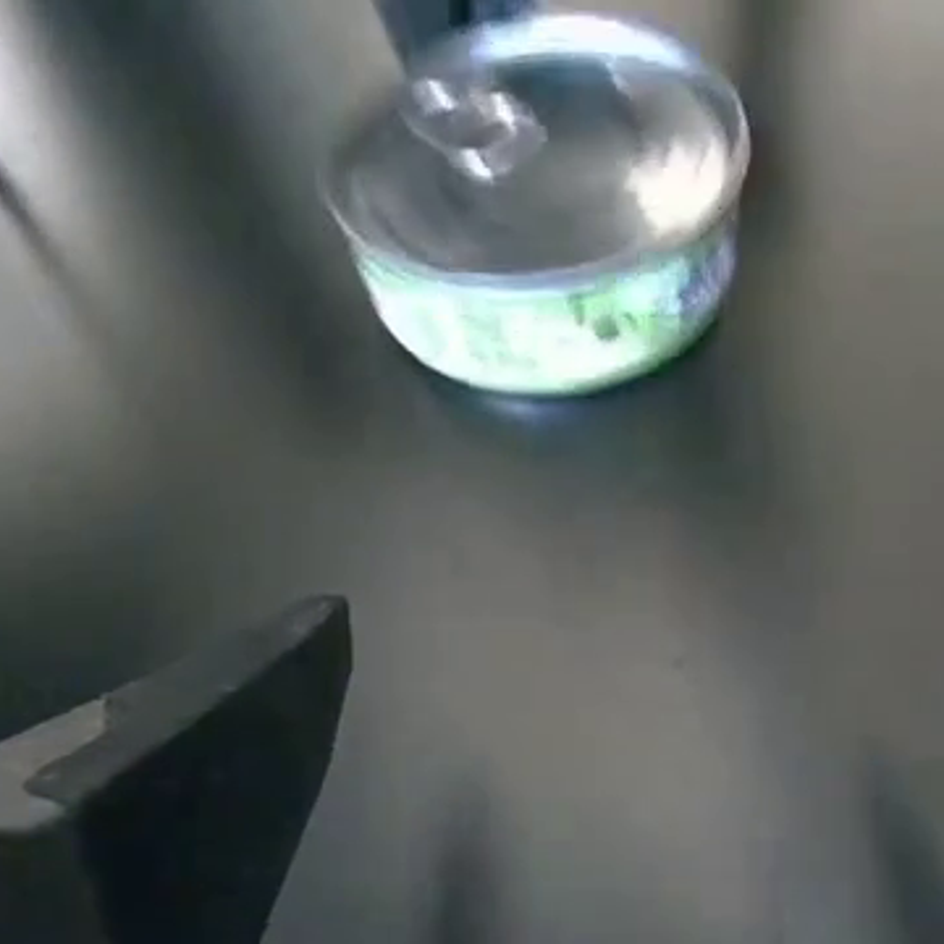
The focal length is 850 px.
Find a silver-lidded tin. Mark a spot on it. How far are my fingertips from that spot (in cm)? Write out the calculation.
Where the fingertips would meet: at (660, 628), depth ≈ 11.0 cm
Silver-lidded tin: at (536, 179), depth ≈ 17.1 cm
Forward = object depth − fingertip depth = 17.1 − 11.0 = 6.1 cm
Right of the fingertips ≈ -1.9 cm
Down from the fingertips ≈ -8.0 cm
Straight-line distance = √(forward² + right² + down²) = √(6.1² + (-1.9)² + (-8.0)²) = 10.2 cm
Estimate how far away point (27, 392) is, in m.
0.19
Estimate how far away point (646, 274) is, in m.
0.16
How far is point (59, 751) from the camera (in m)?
0.07
